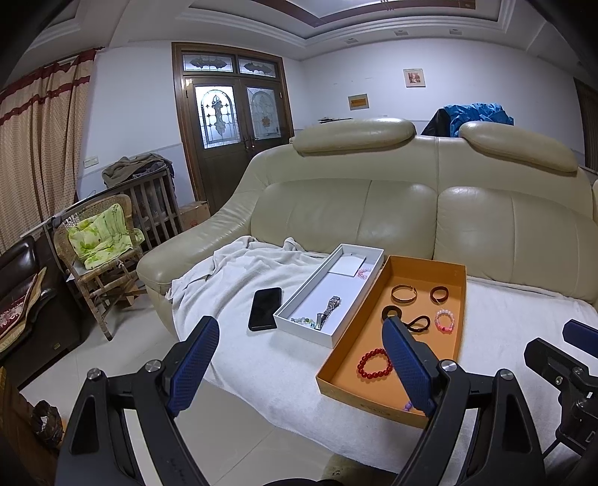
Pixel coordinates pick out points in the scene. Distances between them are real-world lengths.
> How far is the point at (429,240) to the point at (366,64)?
Around 413.8 centimetres
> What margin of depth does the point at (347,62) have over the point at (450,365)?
Around 298.2 centimetres
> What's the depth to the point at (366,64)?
Around 287.3 centimetres
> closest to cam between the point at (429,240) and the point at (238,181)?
The point at (429,240)
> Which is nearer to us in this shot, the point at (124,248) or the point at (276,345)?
The point at (276,345)
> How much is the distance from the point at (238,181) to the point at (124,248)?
Around 231.2 centimetres
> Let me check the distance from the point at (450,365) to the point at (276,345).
Around 41.1 centimetres
